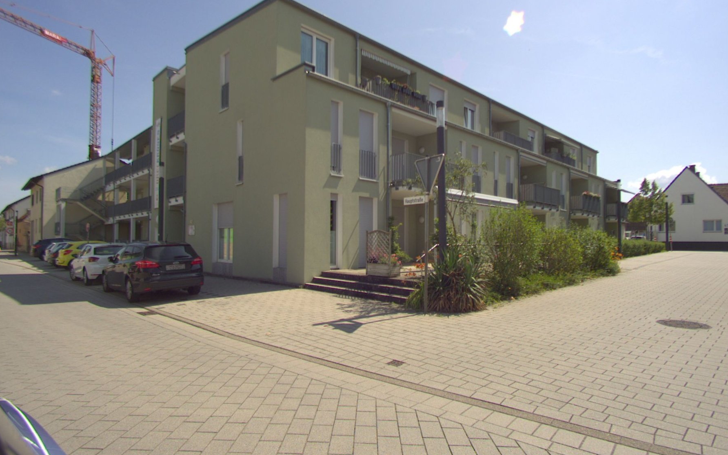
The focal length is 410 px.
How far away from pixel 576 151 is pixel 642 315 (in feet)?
93.1

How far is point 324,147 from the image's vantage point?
1255 cm

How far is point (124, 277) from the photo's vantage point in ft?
33.9

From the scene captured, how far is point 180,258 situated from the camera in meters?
10.2

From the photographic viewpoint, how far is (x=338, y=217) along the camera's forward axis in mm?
13104

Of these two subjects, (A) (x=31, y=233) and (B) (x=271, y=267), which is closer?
(B) (x=271, y=267)

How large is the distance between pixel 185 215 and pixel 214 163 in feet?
12.1

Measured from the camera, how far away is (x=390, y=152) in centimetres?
1459

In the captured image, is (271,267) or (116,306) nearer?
(116,306)

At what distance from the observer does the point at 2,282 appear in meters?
15.6

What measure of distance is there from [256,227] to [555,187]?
19.4 metres

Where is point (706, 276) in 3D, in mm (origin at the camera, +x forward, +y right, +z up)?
(15120, 12500, -1754)

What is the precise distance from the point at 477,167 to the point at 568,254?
19.9 ft

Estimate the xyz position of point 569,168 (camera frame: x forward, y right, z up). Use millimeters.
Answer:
(26522, 13217, 3703)

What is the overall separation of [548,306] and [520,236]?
1895 mm

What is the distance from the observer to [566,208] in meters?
26.5

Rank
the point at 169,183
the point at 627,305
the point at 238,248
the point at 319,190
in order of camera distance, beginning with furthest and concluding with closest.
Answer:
the point at 169,183
the point at 238,248
the point at 319,190
the point at 627,305

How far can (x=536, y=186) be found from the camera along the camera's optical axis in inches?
847

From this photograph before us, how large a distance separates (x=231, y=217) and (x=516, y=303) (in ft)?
35.6

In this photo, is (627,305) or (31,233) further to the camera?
(31,233)

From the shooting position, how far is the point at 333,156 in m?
13.0

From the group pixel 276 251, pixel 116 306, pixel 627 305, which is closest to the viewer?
pixel 627 305

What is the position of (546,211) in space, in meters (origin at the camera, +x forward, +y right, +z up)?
(22.68, 10.06, 0.88)
